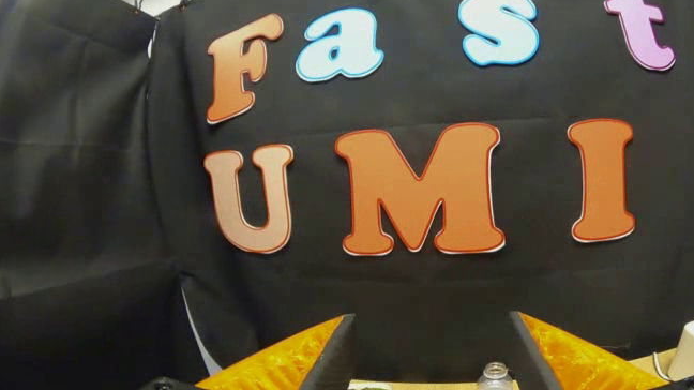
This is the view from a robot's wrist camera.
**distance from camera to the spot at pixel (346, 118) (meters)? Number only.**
0.793

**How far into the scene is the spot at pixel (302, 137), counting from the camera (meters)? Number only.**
0.843

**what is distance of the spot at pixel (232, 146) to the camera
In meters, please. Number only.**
0.947

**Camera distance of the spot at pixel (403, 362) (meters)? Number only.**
0.766

